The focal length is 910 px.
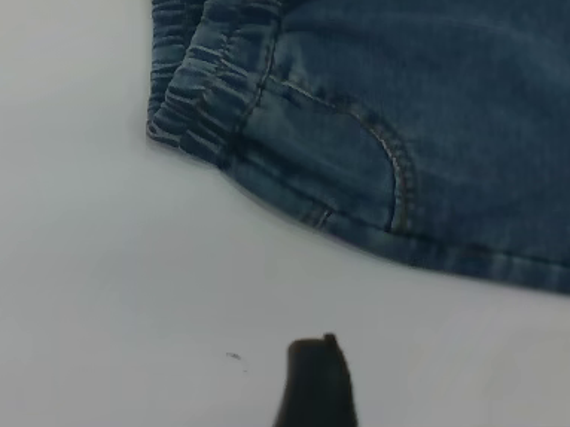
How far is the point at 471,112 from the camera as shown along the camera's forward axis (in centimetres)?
46.3

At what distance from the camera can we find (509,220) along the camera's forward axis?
434 millimetres

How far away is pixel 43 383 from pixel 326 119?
184 mm

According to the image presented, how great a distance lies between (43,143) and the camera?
1.445 ft

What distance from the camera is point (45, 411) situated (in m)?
0.371

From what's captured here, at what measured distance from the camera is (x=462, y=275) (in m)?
0.420

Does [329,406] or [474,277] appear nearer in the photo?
[329,406]

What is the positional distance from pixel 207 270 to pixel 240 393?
0.197 feet

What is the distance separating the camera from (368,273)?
41.6cm

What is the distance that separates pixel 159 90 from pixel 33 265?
0.363ft

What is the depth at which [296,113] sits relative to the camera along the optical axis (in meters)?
0.450

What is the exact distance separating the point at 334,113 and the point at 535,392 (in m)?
0.159

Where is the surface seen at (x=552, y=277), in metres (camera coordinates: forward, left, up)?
(0.422, -0.120, -0.029)

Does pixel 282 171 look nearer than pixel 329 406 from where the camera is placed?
No

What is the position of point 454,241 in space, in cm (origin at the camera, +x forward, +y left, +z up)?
(42.7, -7.8, -1.3)

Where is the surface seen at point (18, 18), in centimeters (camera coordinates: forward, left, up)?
(48.2, 14.3, 10.5)

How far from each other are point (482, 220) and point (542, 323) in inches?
2.14

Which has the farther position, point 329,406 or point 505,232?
point 505,232

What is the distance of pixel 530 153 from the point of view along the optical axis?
45.3 cm

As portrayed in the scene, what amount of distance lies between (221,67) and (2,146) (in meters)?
0.115

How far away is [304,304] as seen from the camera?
405 millimetres
